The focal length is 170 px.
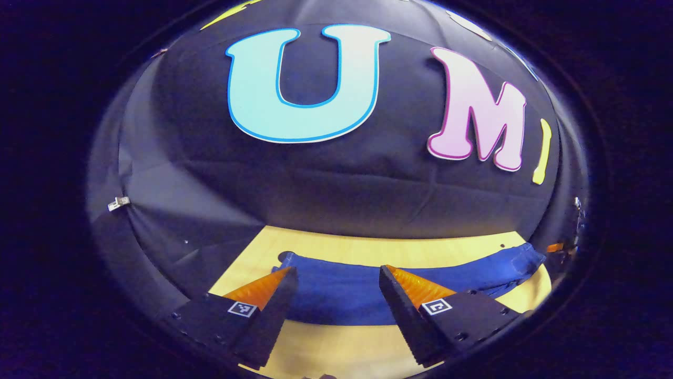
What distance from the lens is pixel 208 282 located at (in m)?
0.384

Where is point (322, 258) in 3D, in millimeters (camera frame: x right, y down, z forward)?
(-42, 226, 475)

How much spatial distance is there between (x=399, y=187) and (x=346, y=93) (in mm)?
256

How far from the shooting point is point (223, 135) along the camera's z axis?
31.5 centimetres

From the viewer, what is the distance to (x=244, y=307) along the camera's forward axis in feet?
0.212

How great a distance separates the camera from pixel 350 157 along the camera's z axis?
1.087 ft

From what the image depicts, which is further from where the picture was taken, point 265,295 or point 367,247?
point 367,247

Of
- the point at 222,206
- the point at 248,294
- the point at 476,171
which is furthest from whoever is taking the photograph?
the point at 222,206

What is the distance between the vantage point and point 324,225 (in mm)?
514

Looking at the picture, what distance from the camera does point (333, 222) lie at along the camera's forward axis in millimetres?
497

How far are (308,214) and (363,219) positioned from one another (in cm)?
16.1

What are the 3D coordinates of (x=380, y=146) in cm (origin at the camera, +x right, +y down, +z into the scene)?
(8.8, -10.3, 31.0)

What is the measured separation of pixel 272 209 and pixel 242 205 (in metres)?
0.109

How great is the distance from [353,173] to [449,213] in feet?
1.039

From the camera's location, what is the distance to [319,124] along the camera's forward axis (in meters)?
0.288

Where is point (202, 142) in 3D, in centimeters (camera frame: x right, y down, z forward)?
(-35.9, -15.1, 32.8)

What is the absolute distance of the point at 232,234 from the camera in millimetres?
551

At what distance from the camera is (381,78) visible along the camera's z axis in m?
0.229

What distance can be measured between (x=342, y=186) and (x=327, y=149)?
0.107 m

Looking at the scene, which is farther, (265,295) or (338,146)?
(338,146)

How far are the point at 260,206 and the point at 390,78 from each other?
505 millimetres

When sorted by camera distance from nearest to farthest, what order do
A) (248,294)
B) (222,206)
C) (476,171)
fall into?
1. (248,294)
2. (476,171)
3. (222,206)

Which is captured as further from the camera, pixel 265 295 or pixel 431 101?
pixel 431 101
